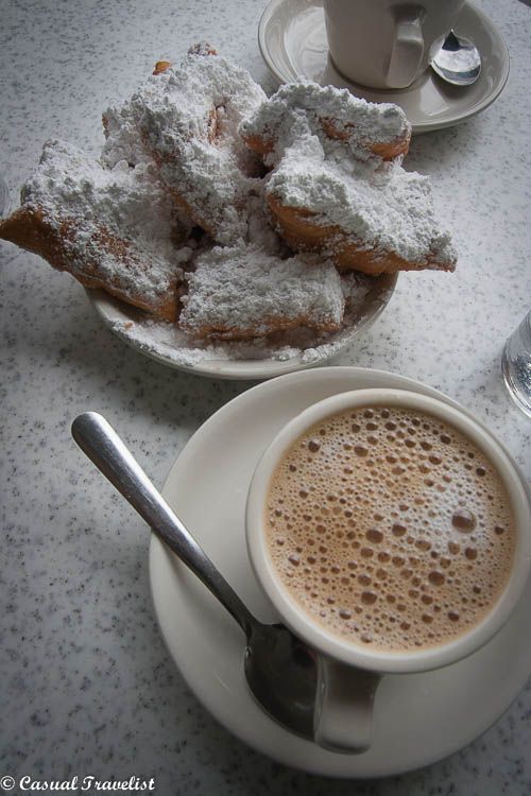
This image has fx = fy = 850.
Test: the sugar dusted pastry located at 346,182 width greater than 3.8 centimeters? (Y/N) Y
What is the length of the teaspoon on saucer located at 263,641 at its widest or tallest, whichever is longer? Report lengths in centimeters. 14.6 centimeters
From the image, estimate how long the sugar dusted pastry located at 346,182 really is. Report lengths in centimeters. 10.3 centimeters
